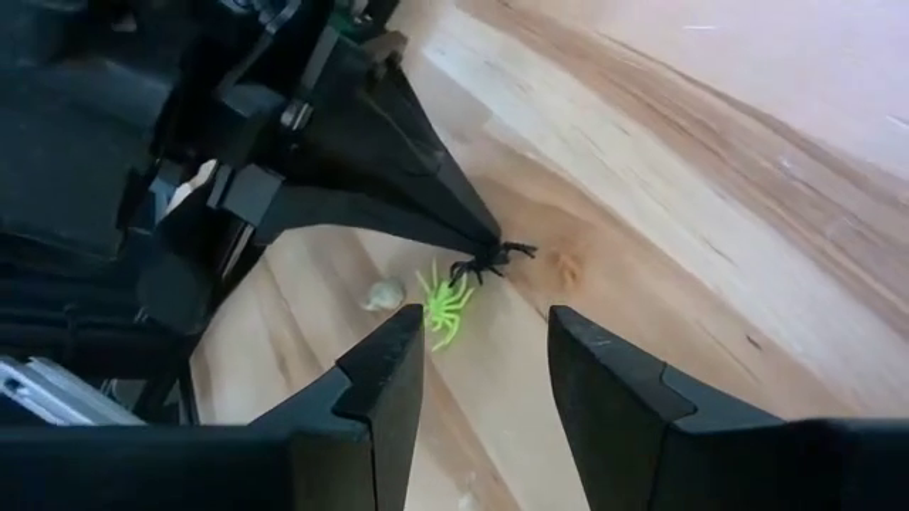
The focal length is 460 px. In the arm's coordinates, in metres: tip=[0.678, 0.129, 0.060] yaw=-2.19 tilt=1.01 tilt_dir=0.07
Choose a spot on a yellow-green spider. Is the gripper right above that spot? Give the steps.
Yellow-green spider: pixel (446, 297)
Spot straight below the gripper: (592, 349)
Error right in the image ~ -0.057 m
Error up in the image ~ 0.026 m
Image right, in the arm's axes = (cos(yaw), sin(yaw)) = (cos(-2.19), sin(-2.19)) = (-0.580, -0.814)
Image up, in the arm's axes = (-sin(yaw), cos(yaw)) = (0.814, -0.580)
Move = error right * image right + error up * image up = -0.057 * (-0.580, -0.814) + 0.026 * (0.814, -0.580) = (0.054, 0.031) m
Goal = tip + move = (0.678, 0.129) + (0.054, 0.031) = (0.732, 0.160) m
Distance to move = sqrt(0.054**2 + 0.031**2) = 0.062 m
Lined up (within 0.02 m)? 0.062 >= 0.02, so no
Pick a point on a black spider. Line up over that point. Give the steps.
Black spider: pixel (490, 260)
Spot straight below the gripper: (592, 349)
Error right in the image ~ -0.034 m
Error up in the image ~ 0.035 m
Image right, in the arm's axes = (cos(yaw), sin(yaw)) = (cos(-2.19), sin(-2.19)) = (-0.580, -0.814)
Image up, in the arm's axes = (-sin(yaw), cos(yaw)) = (0.814, -0.580)
Move = error right * image right + error up * image up = -0.034 * (-0.580, -0.814) + 0.035 * (0.814, -0.580) = (0.048, 0.007) m
Goal = tip + move = (0.678, 0.129) + (0.048, 0.007) = (0.726, 0.136) m
Distance to move = sqrt(0.048**2 + 0.007**2) = 0.049 m
Lined up to begin with (within 0.02 m)? 0.049 >= 0.02, so no
